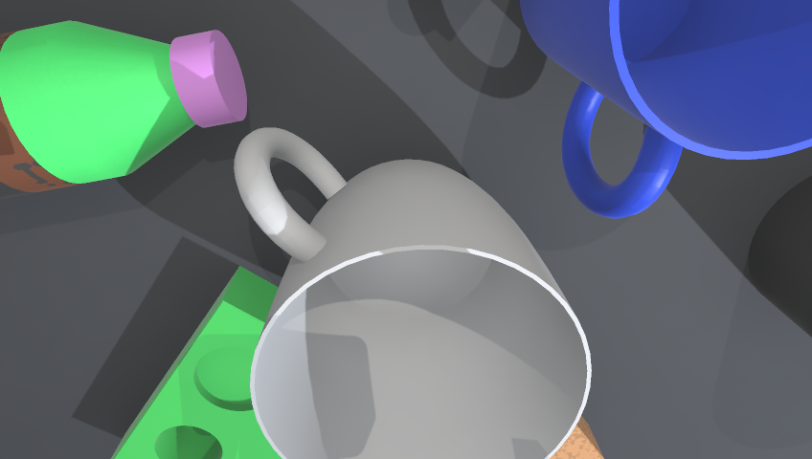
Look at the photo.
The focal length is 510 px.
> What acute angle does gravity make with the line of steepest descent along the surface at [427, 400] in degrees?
4°
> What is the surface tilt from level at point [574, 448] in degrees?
0°
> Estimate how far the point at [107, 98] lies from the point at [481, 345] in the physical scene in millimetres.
164 mm
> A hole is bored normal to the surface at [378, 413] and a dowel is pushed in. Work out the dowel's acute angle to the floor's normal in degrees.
88°
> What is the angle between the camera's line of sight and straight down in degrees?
26°
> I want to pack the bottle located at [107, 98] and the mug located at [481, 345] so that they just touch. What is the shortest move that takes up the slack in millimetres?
10 mm
